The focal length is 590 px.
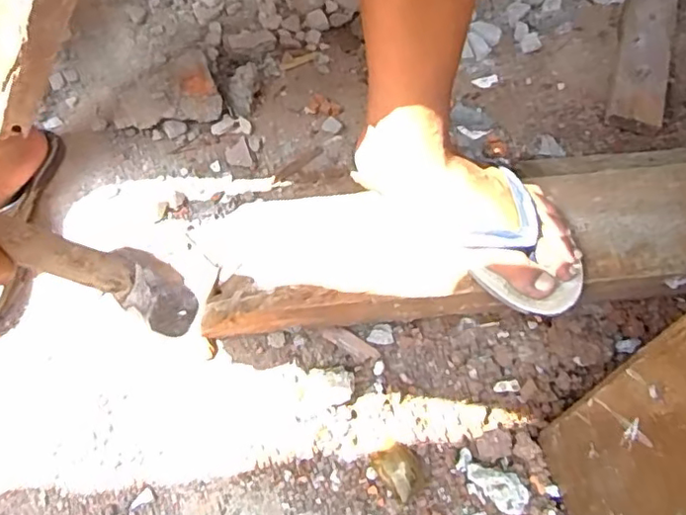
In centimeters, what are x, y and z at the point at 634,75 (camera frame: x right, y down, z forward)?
(36.3, -22.7, 73.2)

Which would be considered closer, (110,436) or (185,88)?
(110,436)

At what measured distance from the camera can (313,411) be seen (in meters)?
0.559

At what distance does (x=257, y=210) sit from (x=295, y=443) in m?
0.256

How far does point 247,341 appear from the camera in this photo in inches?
23.78

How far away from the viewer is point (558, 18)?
32.01 inches

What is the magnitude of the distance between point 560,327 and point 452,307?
0.377 feet

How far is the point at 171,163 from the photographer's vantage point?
70.1 centimetres

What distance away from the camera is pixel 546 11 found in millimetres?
809

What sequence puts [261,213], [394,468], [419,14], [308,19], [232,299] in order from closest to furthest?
[419,14]
[394,468]
[232,299]
[261,213]
[308,19]

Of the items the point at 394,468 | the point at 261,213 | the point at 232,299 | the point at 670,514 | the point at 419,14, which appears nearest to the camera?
the point at 670,514

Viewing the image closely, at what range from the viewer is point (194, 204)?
681mm

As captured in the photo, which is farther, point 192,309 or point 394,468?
point 394,468

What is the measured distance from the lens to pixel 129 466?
54.8 cm

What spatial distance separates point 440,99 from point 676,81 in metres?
0.452

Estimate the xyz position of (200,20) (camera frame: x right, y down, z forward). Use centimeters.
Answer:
(-19.7, -32.7, 80.6)

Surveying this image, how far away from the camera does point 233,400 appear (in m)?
0.572

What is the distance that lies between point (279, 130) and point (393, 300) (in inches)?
11.22

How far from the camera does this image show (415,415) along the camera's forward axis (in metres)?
0.559

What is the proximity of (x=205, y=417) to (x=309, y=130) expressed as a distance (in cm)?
35.9

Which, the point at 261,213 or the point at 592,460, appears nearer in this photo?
the point at 592,460

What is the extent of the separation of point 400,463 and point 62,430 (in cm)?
32.6

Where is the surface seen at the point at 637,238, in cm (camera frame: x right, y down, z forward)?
(28.5, -1.8, 57.0)
